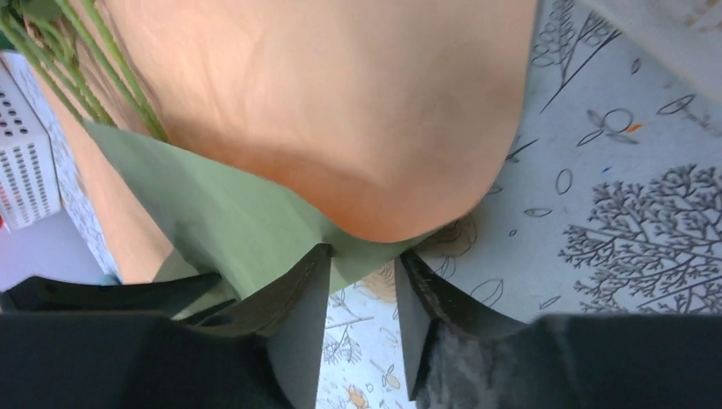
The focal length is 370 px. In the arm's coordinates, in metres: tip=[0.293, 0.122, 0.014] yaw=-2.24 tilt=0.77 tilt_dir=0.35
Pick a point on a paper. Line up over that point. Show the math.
Paper: pixel (242, 227)
Going straight down, the gripper lands at: (362, 253)
Error right in the picture ≈ -0.080 m
Error up in the picture ≈ -0.016 m, ignoring height (the point only appears above the landing spot because of the viewpoint)
Picture right, in the arm's axes = (cos(yaw), sin(yaw)) = (cos(-2.24), sin(-2.24)) = (-0.620, -0.784)
Picture up, in the arm's axes = (-sin(yaw), cos(yaw)) = (0.784, -0.620)
Move = error right × picture right + error up × picture up = -0.080 × (-0.620, -0.784) + (-0.016) × (0.784, -0.620) = (0.037, 0.073) m
Target = tip + move = (0.293, 0.122) + (0.037, 0.073) = (0.330, 0.195) m
Distance to move = √(0.037² + 0.073²) = 0.082 m
Lined up before moving (within 0.02 m)? 0.082 ≥ 0.02, so no
